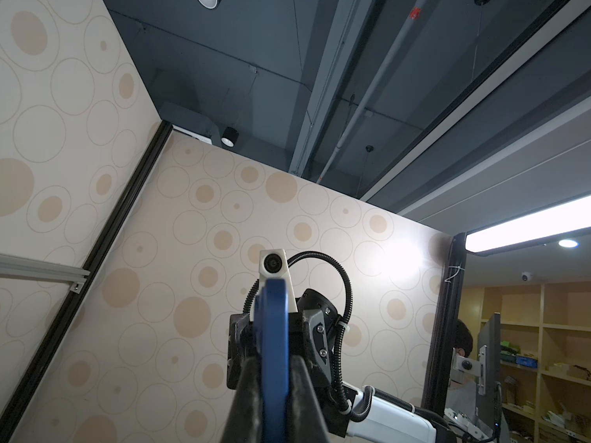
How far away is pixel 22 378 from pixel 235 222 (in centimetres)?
65.6

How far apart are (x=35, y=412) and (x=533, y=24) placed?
7.873 ft

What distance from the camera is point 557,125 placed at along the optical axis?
1.769 metres

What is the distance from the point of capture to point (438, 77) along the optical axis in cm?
241.9

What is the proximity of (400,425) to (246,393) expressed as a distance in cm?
44.0

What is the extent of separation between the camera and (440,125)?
1.922 m

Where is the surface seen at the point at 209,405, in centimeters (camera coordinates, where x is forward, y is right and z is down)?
(68.1, -23.1, 45.7)

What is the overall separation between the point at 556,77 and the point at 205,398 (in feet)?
8.859

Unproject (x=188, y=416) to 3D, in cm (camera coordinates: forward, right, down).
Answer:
(66.6, -28.3, 47.9)

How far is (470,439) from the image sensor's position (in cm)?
61.2

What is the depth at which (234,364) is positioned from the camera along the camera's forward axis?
0.768 feet

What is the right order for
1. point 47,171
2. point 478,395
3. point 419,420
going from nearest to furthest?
point 419,420 < point 47,171 < point 478,395

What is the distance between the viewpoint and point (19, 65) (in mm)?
388

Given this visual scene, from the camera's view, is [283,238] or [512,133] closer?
[283,238]

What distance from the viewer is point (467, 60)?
2.218m

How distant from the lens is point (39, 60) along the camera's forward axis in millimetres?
416

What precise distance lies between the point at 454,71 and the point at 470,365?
7.677 ft

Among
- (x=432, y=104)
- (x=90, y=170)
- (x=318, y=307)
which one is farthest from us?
(x=432, y=104)

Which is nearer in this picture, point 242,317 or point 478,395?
point 242,317

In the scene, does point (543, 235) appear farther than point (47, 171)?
Yes

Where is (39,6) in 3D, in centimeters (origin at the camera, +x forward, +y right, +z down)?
(39.2, -42.1, -33.1)

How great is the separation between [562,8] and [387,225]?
1280mm

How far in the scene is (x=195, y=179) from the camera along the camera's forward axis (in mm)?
831
